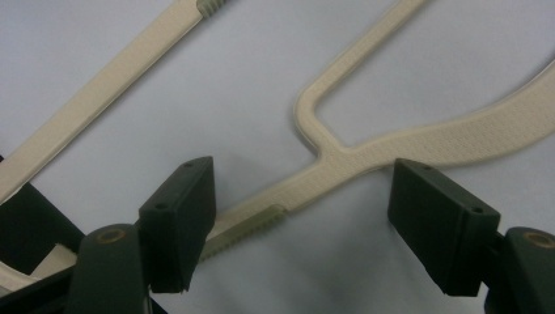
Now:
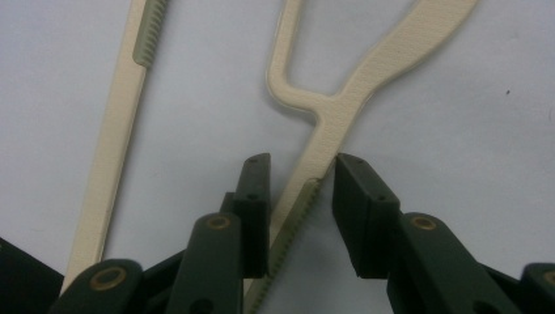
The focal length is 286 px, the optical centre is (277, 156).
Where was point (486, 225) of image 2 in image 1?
out of view
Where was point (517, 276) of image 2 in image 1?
out of view
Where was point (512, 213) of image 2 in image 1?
out of view
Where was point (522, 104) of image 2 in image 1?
out of view
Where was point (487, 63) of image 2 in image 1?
out of view
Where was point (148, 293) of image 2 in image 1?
on the gripper
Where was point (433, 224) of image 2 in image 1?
on the gripper
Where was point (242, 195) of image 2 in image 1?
on the gripper
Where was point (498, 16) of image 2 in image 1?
out of view
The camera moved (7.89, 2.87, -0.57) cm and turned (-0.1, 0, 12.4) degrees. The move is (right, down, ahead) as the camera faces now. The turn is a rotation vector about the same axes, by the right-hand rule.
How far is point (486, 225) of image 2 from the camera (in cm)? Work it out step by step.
Match in image 1: out of view, so can't triangulate
Depth ~ 10.7 cm
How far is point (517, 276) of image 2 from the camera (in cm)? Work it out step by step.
Match in image 1: out of view, so can't triangulate
Depth ~ 10.7 cm
